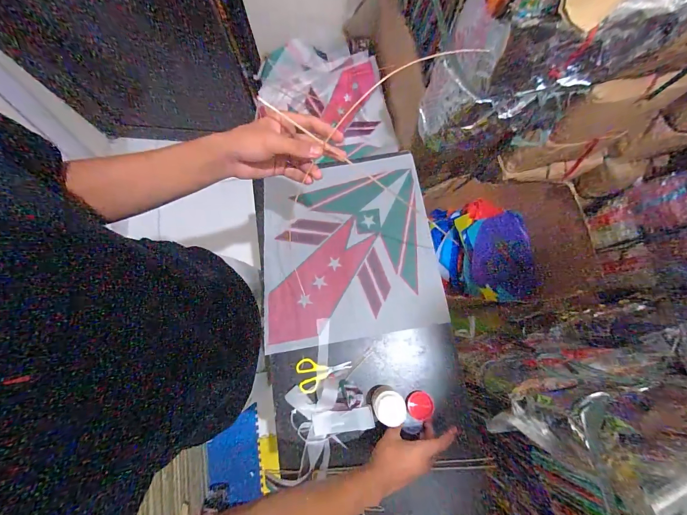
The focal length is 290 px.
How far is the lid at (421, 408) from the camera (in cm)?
59.6
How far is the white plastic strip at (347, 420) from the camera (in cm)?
57.8
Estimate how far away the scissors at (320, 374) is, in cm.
61.3
